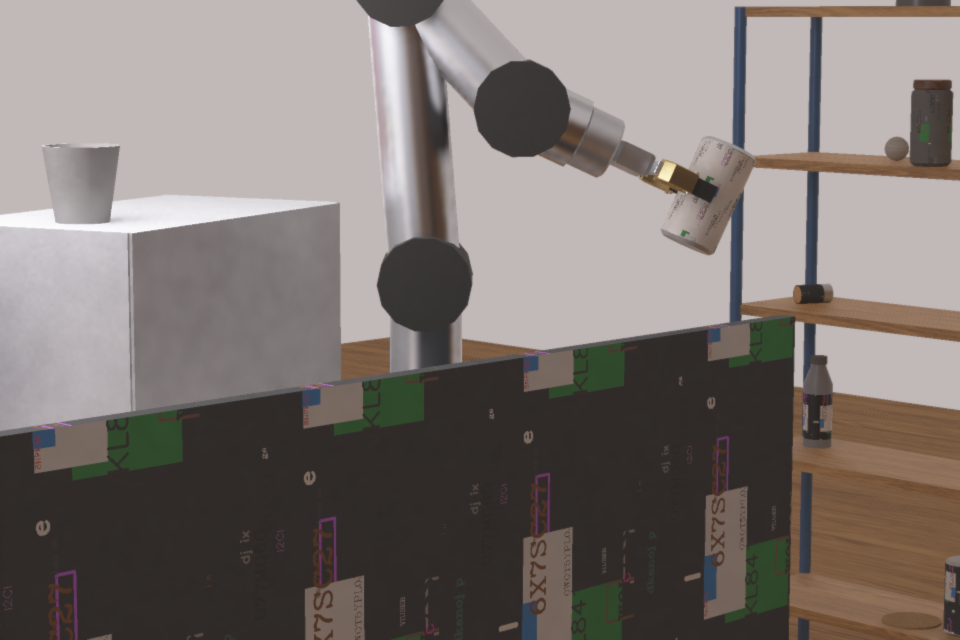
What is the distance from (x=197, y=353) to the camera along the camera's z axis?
7.887ft

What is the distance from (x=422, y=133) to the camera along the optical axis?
2.494 meters

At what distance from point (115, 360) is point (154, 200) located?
0.422 m

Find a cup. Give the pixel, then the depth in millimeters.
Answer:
(81, 181), 2360 millimeters

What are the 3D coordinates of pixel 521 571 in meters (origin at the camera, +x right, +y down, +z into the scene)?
(0.041, 0.247, 2.217)

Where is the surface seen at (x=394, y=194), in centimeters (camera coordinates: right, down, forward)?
(-9.5, -14.0, 251.2)

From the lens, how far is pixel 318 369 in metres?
2.635

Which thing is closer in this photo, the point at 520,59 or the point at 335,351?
the point at 520,59

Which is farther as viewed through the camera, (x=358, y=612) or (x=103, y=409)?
(x=103, y=409)

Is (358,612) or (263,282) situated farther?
(263,282)

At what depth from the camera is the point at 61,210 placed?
7.787 feet

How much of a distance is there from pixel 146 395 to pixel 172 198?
17.88 inches

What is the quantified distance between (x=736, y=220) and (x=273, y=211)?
1460 mm

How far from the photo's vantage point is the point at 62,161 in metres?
2.356

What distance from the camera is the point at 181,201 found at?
2673mm

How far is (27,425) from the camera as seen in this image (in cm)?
236.8

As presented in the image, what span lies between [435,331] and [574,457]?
12.96 inches

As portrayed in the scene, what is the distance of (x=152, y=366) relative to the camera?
2.330 meters
